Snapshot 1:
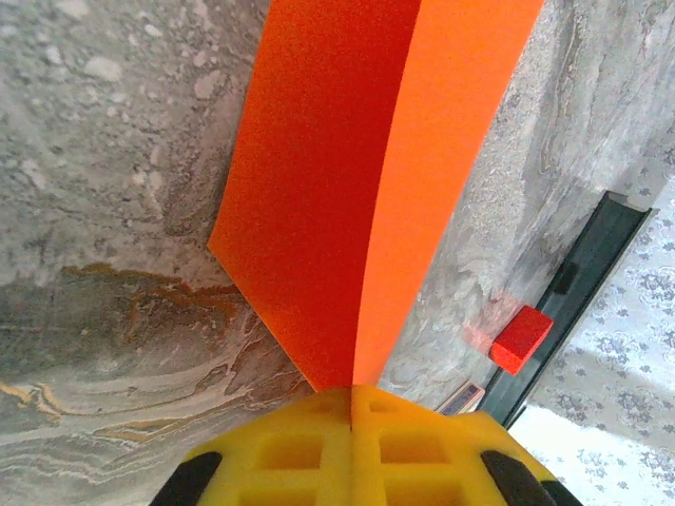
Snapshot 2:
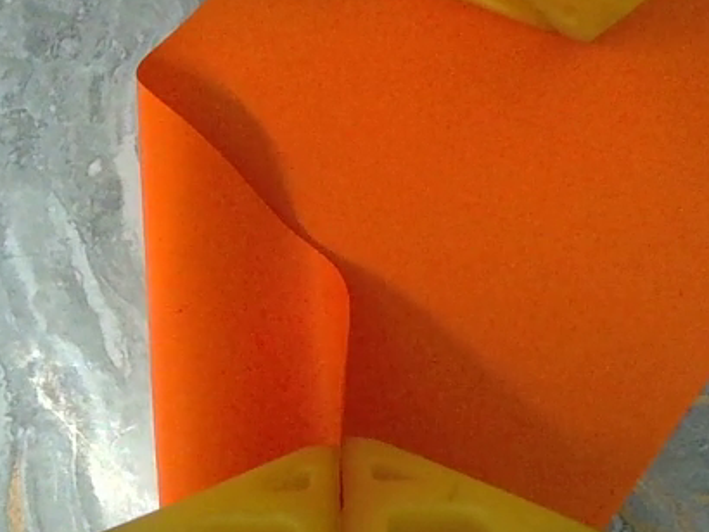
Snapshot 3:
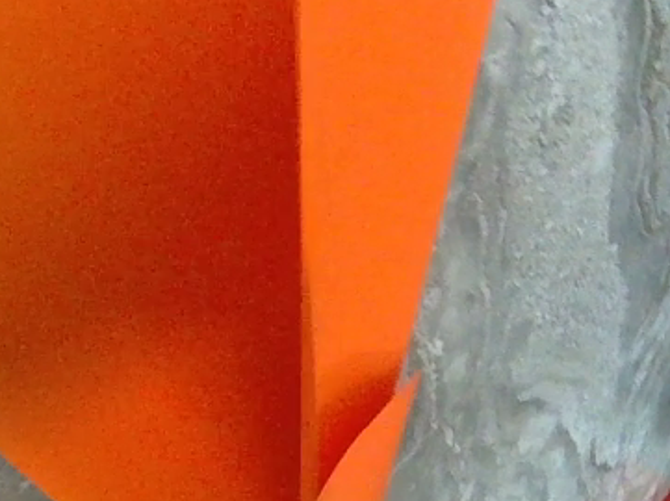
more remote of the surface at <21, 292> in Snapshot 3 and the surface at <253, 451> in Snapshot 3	surface at <253, 451> in Snapshot 3
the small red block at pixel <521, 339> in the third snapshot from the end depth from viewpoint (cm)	38.2
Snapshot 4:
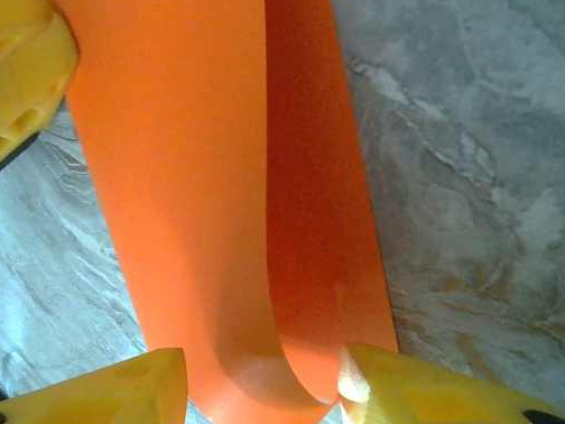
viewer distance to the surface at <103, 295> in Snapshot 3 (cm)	10.0
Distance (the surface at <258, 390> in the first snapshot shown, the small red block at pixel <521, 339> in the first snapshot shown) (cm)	31.9
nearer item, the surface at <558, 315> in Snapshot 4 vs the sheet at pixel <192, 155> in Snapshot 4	surface at <558, 315> in Snapshot 4
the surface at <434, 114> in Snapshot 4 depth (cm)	7.1
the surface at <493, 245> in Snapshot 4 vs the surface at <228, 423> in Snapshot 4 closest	surface at <493, 245> in Snapshot 4
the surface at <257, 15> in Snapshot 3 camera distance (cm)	10.3
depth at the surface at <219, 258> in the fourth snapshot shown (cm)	11.3
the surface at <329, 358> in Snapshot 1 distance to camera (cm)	8.5
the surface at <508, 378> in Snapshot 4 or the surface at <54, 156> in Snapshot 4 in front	surface at <508, 378> in Snapshot 4
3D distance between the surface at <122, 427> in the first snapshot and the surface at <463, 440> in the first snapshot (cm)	7.6
